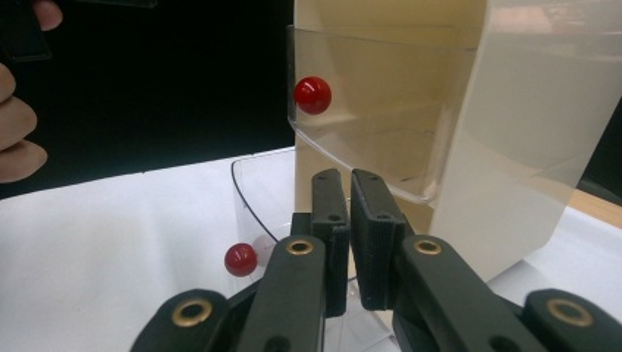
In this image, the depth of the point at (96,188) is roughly 13 inches.
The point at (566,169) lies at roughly 8 inches from the camera.
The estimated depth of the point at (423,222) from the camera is 6 inches.
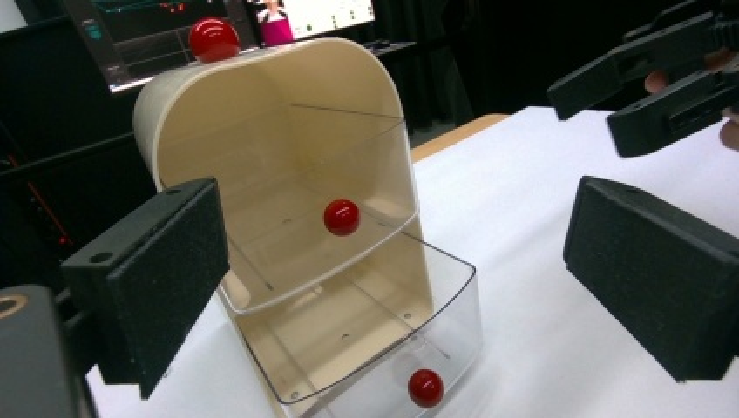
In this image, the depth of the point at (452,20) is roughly 64 inches.
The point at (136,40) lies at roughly 55 inches from the camera.
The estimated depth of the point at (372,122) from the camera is 9 inches.
